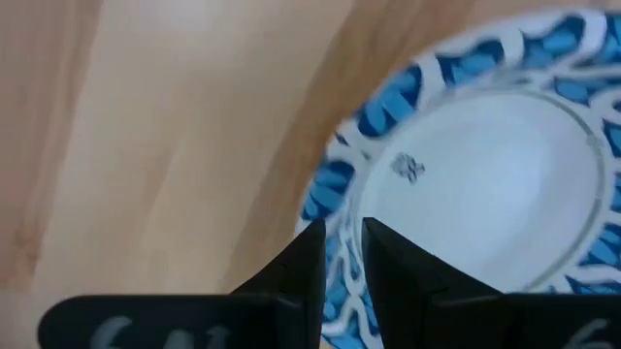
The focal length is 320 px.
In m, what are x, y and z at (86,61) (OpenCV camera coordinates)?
(-0.094, -0.048, 0.128)

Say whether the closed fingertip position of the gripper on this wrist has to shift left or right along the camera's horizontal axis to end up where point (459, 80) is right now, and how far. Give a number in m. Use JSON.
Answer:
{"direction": "right", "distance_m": 0.038}

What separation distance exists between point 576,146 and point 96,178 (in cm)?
23.7

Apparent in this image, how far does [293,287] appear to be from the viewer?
0.06m

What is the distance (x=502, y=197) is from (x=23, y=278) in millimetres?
260

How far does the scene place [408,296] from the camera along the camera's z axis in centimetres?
6.5

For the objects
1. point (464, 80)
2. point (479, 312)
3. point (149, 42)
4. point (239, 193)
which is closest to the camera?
point (479, 312)

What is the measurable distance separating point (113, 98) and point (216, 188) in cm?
5.9

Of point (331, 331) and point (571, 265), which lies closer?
point (331, 331)

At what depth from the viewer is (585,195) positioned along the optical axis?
0.545ft

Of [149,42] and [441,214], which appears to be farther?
[441,214]

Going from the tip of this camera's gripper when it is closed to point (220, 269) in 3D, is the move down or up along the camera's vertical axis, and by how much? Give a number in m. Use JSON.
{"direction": "down", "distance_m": 0.032}

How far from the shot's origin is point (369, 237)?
0.09 meters

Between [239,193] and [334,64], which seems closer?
[334,64]

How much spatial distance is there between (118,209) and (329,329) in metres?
0.12

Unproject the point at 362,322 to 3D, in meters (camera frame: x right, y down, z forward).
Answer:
(0.024, 0.069, 0.151)

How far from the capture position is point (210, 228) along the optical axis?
0.16 metres

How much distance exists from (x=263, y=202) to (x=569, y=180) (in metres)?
0.16

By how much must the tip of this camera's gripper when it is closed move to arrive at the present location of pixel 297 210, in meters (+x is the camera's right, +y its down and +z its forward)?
(-0.018, -0.002, 0.055)

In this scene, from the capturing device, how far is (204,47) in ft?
0.43

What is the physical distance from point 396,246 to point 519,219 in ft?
0.43

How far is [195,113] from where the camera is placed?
0.462ft

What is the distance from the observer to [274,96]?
14.1 cm

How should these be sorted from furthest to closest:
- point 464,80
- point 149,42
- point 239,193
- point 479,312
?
1. point 239,193
2. point 149,42
3. point 464,80
4. point 479,312

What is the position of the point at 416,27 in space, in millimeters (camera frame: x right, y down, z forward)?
(45, -65, 135)

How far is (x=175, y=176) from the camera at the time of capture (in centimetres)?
15.1

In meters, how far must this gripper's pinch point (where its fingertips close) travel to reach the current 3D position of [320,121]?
0.06
